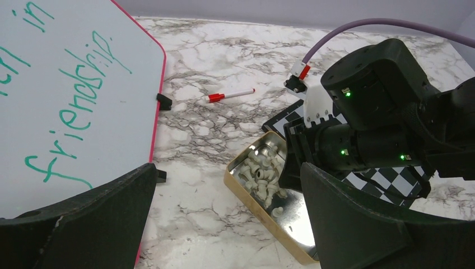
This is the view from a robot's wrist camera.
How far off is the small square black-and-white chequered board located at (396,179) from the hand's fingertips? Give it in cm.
42.9
